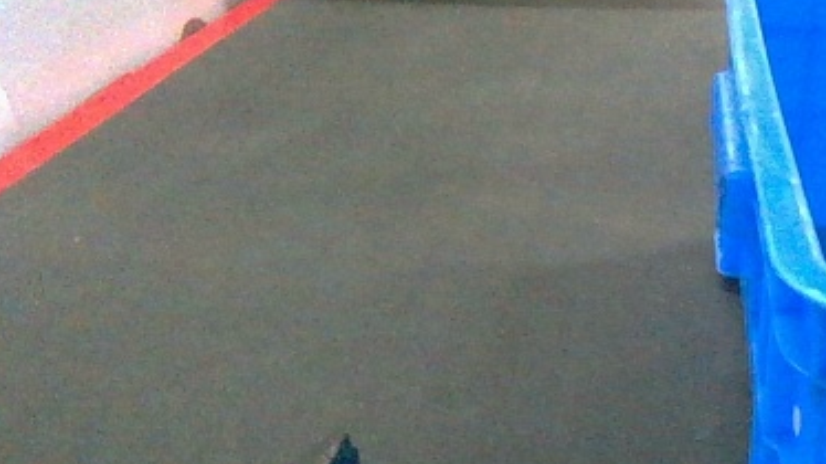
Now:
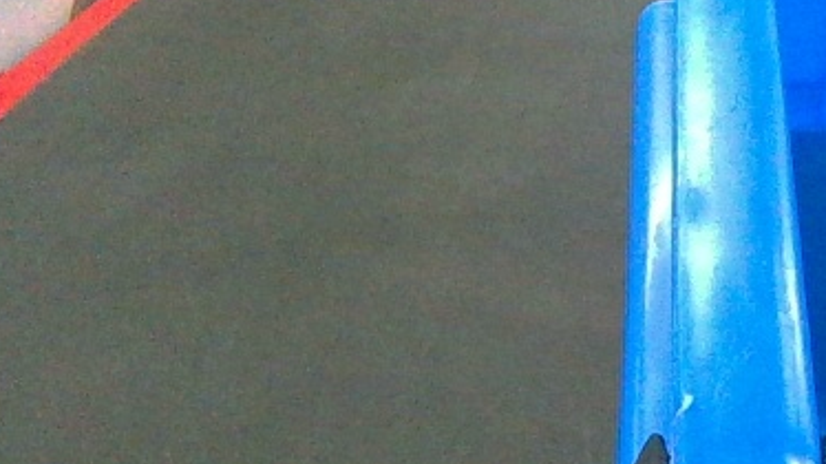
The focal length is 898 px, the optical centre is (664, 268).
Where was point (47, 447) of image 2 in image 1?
[214, 302]
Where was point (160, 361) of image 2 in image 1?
[298, 253]
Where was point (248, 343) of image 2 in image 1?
[370, 243]
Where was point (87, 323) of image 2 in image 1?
[232, 232]
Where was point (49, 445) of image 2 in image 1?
[216, 301]
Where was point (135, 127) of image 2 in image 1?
[248, 114]
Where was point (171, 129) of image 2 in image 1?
[279, 116]
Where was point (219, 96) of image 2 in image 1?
[317, 95]
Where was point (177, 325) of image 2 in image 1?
[309, 232]
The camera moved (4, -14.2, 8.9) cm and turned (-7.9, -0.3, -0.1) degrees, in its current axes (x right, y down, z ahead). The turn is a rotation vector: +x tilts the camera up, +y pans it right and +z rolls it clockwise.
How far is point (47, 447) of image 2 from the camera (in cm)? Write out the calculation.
Same point in image 1: (214, 302)
Lens distortion: small
Without the rotation = (214, 302) rotated by (7.9, 0.3, 0.1) degrees = (218, 177)
Shift in y = 177 - 447 = -270 px
Pixels from centre = 177 - 268 = -91 px
Depth = (focal length × move down - pixels from centre × move ahead) / shift = (898 × (-14.2) - (-91) × 8.9) / (-270) = (-12751.6 - (-809.9)) / (-270) = -11941.7 / (-270) = 44.2 cm
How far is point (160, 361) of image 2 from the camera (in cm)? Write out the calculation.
Same point in image 1: (298, 253)
Lens distortion: small
Without the rotation = (298, 253) rotated by (7.9, 0.3, 0.1) degrees = (299, 128)
Shift in y = 128 - 361 = -233 px
Pixels from centre = 128 - 268 = -140 px
Depth = (focal length × move down - pixels from centre × move ahead) / shift = (898 × (-14.2) - (-140) × 8.9) / (-233) = (-12751.6 - (-1246)) / (-233) = -11505.6 / (-233) = 49.4 cm
